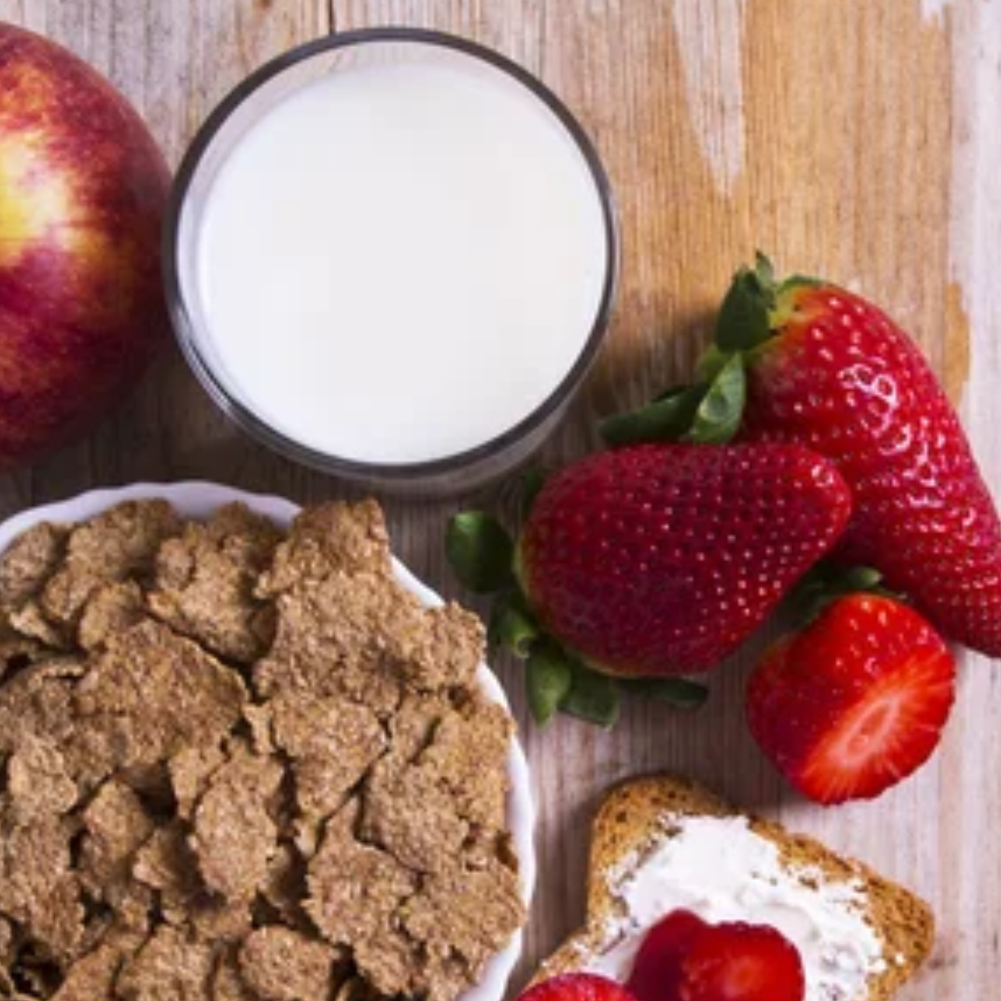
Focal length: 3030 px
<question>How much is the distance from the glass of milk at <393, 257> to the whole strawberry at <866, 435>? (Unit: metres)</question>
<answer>roughly 0.085 m</answer>
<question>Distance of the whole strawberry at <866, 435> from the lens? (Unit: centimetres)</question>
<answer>roughly 50.7 cm</answer>
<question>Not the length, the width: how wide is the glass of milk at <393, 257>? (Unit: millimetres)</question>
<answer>roughly 76 mm</answer>
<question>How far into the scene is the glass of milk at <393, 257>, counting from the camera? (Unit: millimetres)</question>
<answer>roughly 485 mm</answer>
